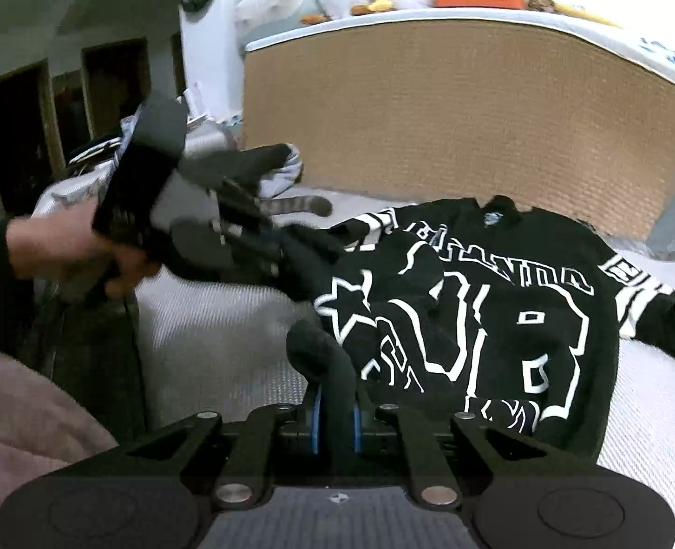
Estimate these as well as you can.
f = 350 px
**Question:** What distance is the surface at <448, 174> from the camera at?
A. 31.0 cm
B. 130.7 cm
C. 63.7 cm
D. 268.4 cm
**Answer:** C

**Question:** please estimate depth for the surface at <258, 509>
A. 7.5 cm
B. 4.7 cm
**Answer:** B

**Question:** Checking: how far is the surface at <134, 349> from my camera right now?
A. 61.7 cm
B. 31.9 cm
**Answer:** B

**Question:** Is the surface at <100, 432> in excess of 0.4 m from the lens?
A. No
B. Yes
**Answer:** A

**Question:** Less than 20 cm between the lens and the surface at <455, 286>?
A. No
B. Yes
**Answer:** A

